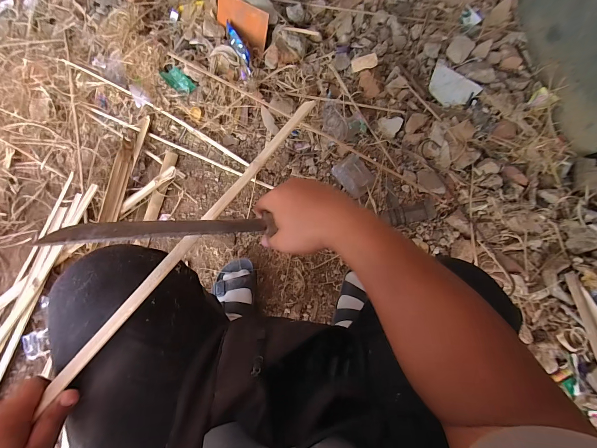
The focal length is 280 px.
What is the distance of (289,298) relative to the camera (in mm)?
748

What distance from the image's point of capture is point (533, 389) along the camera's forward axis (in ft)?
0.775

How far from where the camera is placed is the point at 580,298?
680 millimetres

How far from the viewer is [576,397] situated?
0.623 meters

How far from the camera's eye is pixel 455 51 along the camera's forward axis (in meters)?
0.971

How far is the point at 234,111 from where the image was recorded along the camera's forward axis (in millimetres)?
893

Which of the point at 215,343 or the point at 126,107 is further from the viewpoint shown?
the point at 126,107

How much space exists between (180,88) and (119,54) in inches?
8.97

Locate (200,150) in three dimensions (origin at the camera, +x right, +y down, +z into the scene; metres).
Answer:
(-0.311, -0.234, 0.884)

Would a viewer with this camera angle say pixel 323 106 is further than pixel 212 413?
Yes

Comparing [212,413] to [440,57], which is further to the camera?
[440,57]

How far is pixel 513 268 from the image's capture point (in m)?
0.714

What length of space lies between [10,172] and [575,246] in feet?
5.305

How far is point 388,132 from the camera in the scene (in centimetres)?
88.2

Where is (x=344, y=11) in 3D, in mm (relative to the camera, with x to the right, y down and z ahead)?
(166, -768, 1007)

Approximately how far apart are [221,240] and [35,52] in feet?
2.929

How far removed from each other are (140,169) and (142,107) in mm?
199

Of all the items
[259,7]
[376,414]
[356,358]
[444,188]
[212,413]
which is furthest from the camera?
[259,7]

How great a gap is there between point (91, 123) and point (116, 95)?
119 mm

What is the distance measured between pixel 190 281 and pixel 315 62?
844 mm

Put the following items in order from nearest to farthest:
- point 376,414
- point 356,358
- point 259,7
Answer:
point 376,414 < point 356,358 < point 259,7

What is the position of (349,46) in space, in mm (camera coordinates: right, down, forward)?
(174, -613, 961)

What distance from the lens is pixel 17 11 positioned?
993 millimetres
